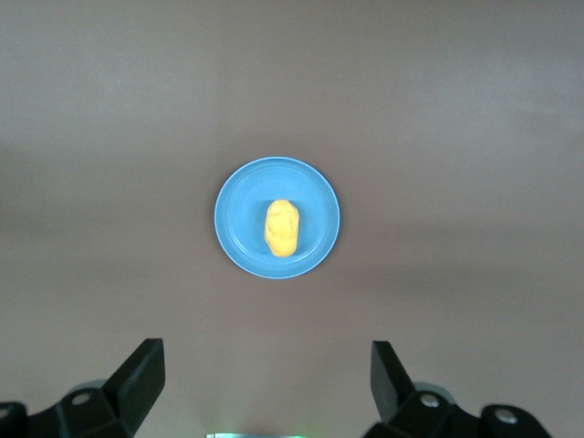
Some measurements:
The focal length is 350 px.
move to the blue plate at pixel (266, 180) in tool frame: Left by 0.029 m / up by 0.077 m / forward by 0.412 m
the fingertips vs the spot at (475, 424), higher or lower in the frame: Higher
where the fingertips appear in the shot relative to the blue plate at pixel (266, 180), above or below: Below
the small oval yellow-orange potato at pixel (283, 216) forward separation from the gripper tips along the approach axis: 0.369 m
